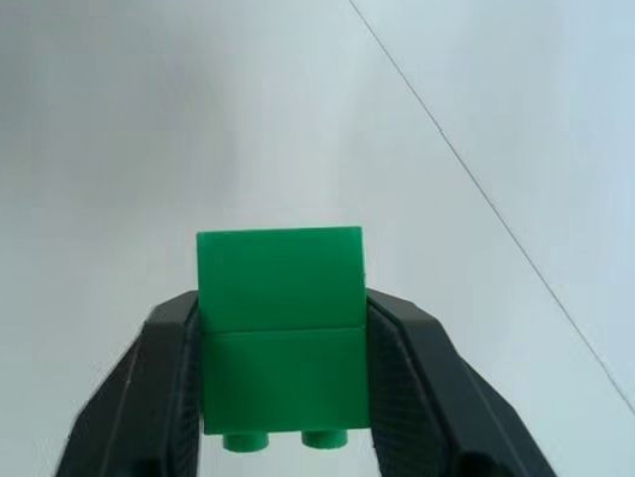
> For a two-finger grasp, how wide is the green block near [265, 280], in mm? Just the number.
18
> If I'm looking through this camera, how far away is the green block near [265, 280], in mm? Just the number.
86
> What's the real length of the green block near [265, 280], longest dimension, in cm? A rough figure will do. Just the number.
3
